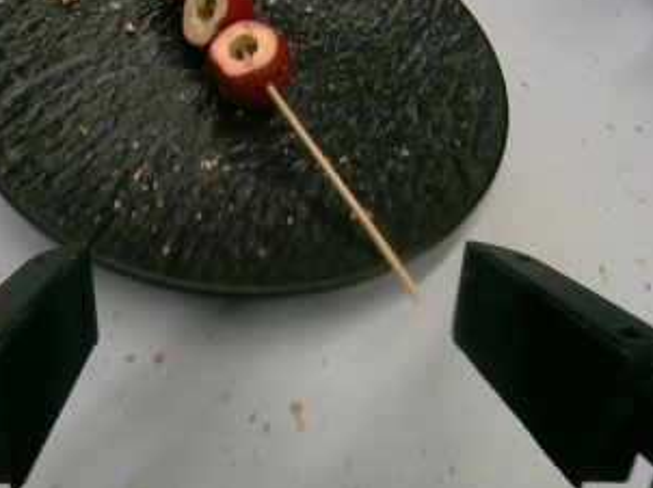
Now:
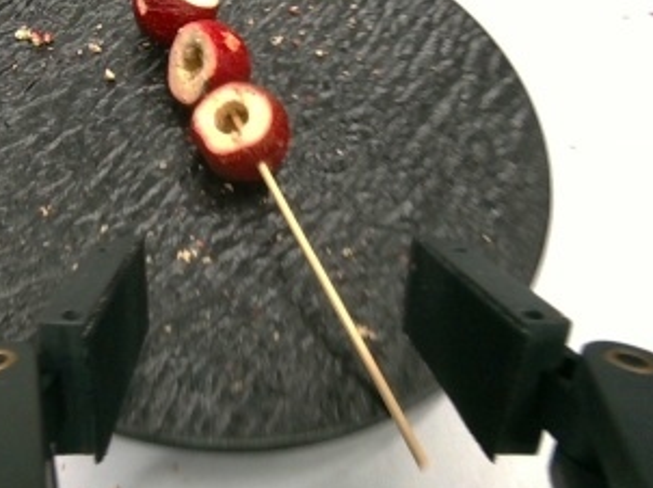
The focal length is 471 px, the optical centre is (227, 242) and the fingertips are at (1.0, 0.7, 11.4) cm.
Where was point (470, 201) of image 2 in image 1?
[442, 118]
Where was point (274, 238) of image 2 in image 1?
[281, 151]
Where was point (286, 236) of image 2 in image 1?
[291, 150]
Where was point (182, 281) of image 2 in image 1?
[206, 183]
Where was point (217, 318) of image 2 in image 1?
[239, 208]
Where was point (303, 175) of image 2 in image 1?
[302, 104]
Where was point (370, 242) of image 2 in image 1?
[362, 153]
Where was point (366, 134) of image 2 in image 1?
[353, 73]
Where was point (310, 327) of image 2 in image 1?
[318, 213]
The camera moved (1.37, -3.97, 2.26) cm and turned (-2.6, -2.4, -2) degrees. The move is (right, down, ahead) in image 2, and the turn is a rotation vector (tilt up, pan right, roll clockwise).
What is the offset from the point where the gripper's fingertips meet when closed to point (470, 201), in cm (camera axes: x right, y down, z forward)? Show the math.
Same point in image 1: (442, 118)
Lens distortion: small
Without the rotation = (442, 118) rotated by (2.6, 2.4, 2) degrees = (474, 100)
Parallax in y = 100 - 201 = -101 px
Pixels from centre = 100 - 242 = -142 px
Depth = (focal length · move down - pixels from centre · move ahead) / parallax = (471 · (-3.97) - (-142) · 2.26) / (-101) = (-1869.87 - (-320.92)) / (-101) = -1548.95 / (-101) = 15.3 cm
Right of the camera = (x - centre x) · depth / focal length = (470 - 227) · 15.3 / 471 = 7.9 cm
Down from the camera = (y - centre y) · depth / focal length = (201 - 242) · 15.3 / 471 = -1.3 cm
From the fingertips = (right, down, depth) - fingertips = (7.9, -1.3, 15.3) - (1.0, 0.7, 11.4) = (6.9, -2.0, 3.9) cm
Would closing now pinch that exact spot? no
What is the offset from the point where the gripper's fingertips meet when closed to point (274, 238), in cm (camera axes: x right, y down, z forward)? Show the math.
Same point in image 1: (281, 151)
Lens distortion: small
Without the rotation = (281, 151) rotated by (2.6, 2.4, 2) degrees = (305, 130)
Parallax in y = 130 - 238 = -108 px
Pixels from centre = 130 - 242 = -112 px
Depth = (focal length · move down - pixels from centre · move ahead) / parallax = (471 · (-3.97) - (-112) · 2.26) / (-108) = (-1869.87 - (-253.12)) / (-108) = -1616.75 / (-108) = 15.0 cm
Right of the camera = (x - centre x) · depth / focal length = (274 - 227) · 15.0 / 471 = 1.5 cm
Down from the camera = (y - centre y) · depth / focal length = (238 - 242) · 15.0 / 471 = -0.1 cm
From the fingertips = (right, down, depth) - fingertips = (1.5, -0.1, 15.0) - (1.0, 0.7, 11.4) = (0.5, -0.8, 3.6) cm
Would closing now pinch that exact spot? no
